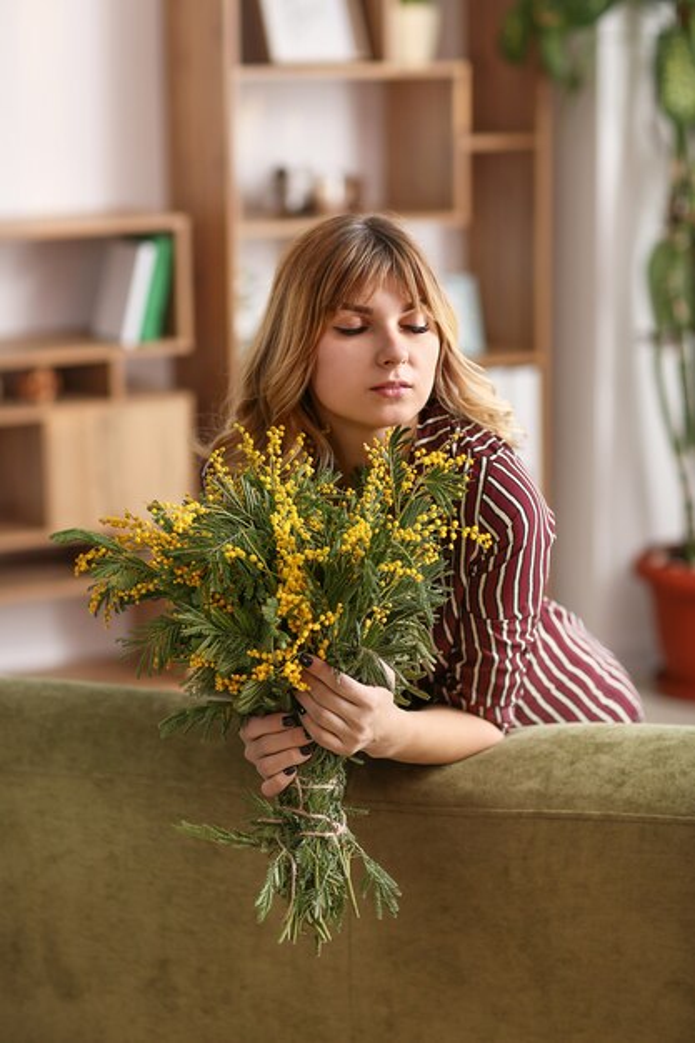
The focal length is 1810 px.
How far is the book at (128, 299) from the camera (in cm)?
431.2
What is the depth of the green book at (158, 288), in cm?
434.4
